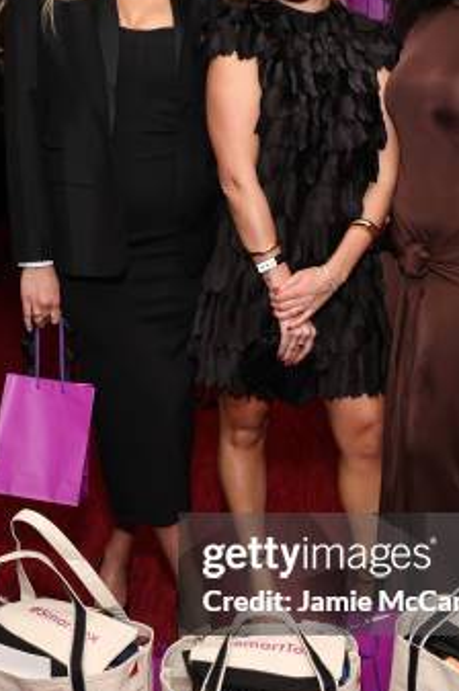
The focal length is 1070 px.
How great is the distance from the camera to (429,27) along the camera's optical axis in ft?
6.89

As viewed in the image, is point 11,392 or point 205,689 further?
point 11,392

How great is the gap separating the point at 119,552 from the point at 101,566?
0.47 feet

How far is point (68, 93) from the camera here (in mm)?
2039

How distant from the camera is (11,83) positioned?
2076mm

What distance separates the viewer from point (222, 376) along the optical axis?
7.25 ft

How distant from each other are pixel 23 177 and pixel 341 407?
2.62 ft

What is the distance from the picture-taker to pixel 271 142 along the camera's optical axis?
6.70 feet

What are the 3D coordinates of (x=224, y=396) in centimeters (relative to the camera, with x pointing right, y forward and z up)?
(-1, 230, -11)

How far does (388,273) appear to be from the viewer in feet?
7.39

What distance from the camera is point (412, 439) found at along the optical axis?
7.27ft

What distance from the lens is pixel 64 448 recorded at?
2.18m

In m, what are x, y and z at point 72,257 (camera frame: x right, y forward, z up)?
(-0.31, 2.14, 0.17)

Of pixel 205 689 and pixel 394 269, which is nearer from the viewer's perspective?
pixel 205 689

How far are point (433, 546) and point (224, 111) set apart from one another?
3.37 feet

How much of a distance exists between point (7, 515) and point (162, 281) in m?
1.38

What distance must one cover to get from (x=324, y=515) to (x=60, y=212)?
1480 millimetres

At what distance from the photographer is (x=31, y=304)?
7.25 ft

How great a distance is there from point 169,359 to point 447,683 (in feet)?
2.84

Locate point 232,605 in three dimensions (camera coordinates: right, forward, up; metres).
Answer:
(0.01, 2.55, -0.62)

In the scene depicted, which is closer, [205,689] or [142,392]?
[205,689]
